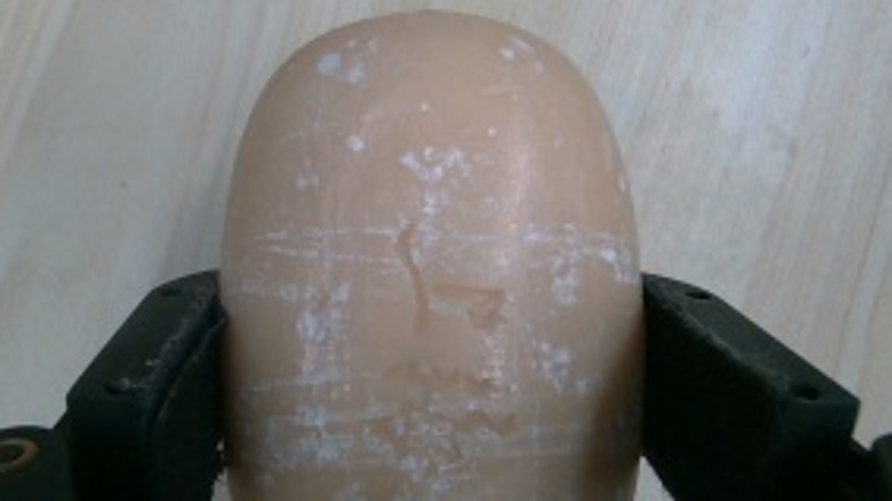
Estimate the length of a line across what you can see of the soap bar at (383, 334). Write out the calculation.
Actual size ≈ 5.1 cm
Edge pixels: (228, 334), (641, 334)
Size in pixels = 641 - 228 = 413 px
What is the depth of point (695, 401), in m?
0.080
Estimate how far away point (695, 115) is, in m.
0.146
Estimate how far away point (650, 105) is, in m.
0.147
